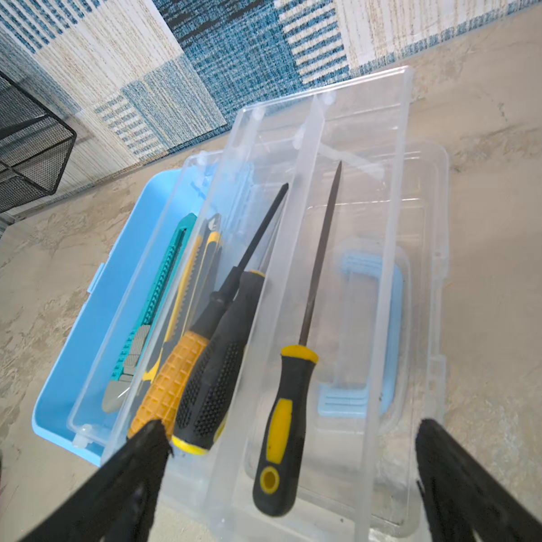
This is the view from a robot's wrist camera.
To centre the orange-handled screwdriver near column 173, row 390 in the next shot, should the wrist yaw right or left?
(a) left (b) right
(a)
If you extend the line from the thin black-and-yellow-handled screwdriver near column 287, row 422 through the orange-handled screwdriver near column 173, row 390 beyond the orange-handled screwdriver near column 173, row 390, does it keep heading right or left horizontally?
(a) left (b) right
(a)
